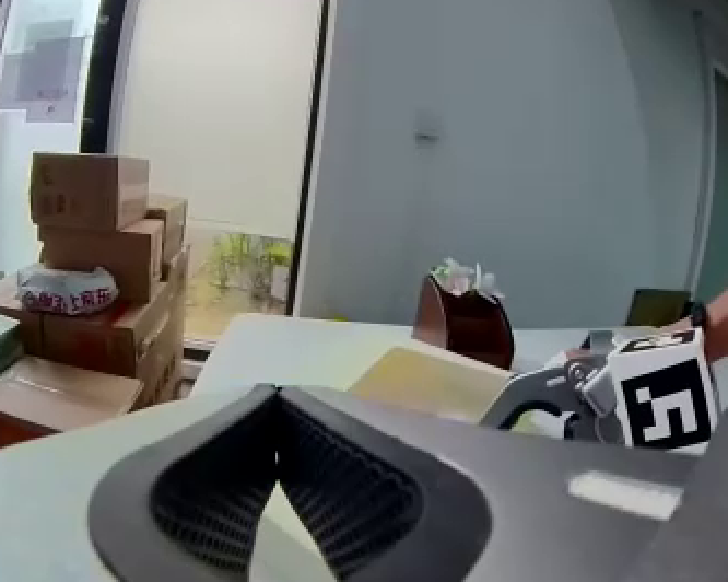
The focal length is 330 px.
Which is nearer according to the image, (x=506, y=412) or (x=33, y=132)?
(x=506, y=412)

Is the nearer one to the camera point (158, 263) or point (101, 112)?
point (158, 263)

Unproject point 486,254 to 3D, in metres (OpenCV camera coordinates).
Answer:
(0.472, -0.128, 1.296)

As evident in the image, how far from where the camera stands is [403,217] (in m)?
1.168

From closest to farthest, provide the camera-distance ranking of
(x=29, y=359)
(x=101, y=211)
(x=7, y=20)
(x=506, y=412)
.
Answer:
1. (x=506, y=412)
2. (x=29, y=359)
3. (x=101, y=211)
4. (x=7, y=20)

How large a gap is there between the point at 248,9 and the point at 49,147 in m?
1.134

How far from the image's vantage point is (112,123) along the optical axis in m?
0.987

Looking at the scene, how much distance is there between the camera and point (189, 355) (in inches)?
55.48

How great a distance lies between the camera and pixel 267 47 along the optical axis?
3.598 feet

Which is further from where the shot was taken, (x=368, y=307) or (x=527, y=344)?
(x=368, y=307)

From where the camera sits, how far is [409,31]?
0.963 meters

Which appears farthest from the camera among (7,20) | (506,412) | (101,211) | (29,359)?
(7,20)

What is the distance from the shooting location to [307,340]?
538mm

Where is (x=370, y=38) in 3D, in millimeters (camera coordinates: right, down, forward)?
(70, -839, 939)

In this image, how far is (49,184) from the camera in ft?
1.549

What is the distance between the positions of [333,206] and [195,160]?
0.649m

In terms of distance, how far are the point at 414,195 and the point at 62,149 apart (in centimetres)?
154.5

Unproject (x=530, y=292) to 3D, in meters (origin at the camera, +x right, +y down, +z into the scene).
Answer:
(0.695, 0.020, 1.405)

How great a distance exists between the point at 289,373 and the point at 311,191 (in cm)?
83.5

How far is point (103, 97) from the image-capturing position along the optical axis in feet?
3.038

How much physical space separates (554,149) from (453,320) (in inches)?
44.55

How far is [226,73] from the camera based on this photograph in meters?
1.089

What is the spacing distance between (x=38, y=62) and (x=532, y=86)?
218.8 cm
